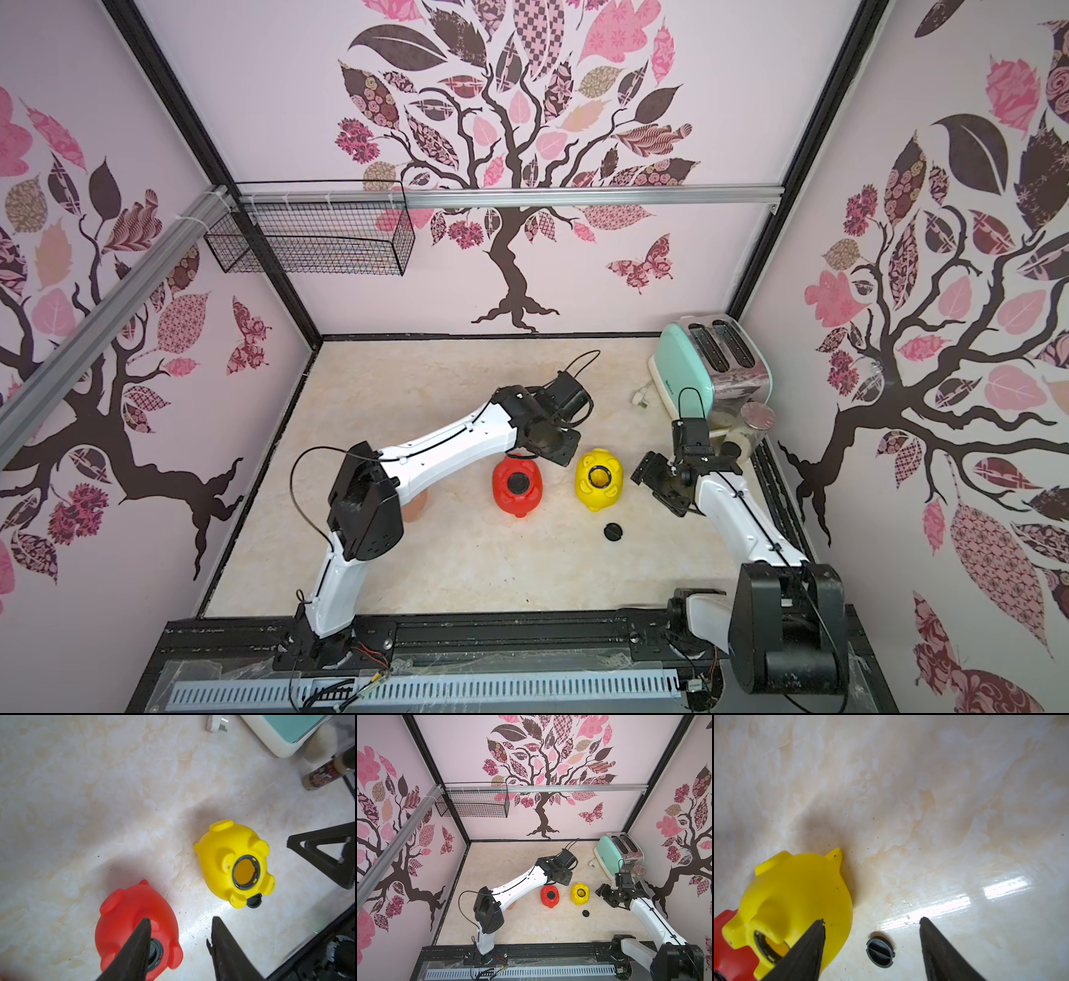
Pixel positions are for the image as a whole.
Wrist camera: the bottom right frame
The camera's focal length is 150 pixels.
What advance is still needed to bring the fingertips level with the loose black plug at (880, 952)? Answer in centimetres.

about 5.1 cm

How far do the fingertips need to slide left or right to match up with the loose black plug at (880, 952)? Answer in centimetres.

right 1.1 cm

